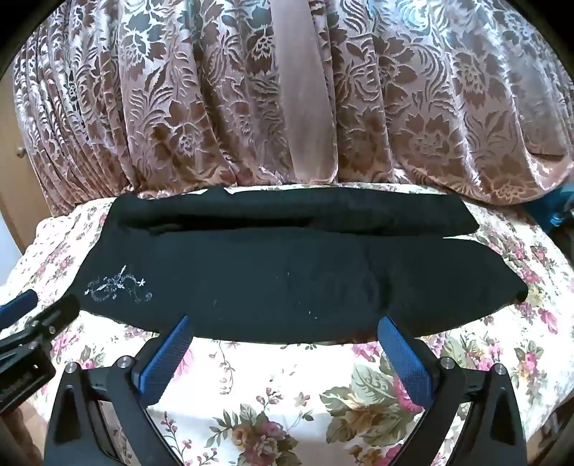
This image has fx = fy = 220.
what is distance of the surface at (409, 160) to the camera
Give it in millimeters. Approximately 477 millimeters.
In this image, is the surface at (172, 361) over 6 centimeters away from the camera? Yes
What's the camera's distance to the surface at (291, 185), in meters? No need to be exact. I'd say 0.49 meters.
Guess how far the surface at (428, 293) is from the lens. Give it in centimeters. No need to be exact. I'd estimate 25 centimeters.
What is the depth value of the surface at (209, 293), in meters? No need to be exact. 0.26 meters or so.
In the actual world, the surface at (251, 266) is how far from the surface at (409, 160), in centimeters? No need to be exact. Around 48 centimeters.
